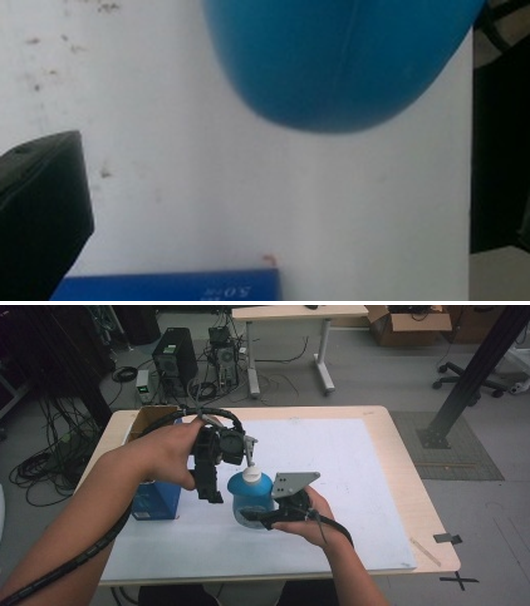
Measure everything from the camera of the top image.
depth at the surface at (449, 281) = 332 millimetres
deeper object, the surface at (156, 267) vs the blue bottle near (340, 29) = the surface at (156, 267)
the surface at (74, 21) depth value = 289 millimetres
camera-to-surface at (183, 44) distance = 289 millimetres
